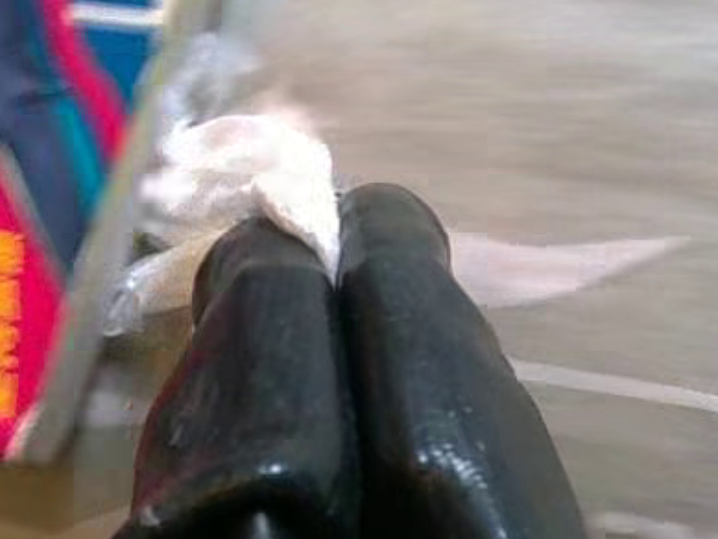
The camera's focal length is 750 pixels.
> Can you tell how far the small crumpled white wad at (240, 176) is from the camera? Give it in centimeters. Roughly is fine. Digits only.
12
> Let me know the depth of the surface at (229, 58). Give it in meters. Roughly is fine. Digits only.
0.13
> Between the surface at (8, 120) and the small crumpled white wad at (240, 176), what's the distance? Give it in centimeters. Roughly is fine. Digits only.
4
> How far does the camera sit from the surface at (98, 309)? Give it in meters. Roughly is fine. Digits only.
0.11
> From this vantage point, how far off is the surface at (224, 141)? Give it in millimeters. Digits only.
119
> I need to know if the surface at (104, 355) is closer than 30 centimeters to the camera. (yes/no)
yes
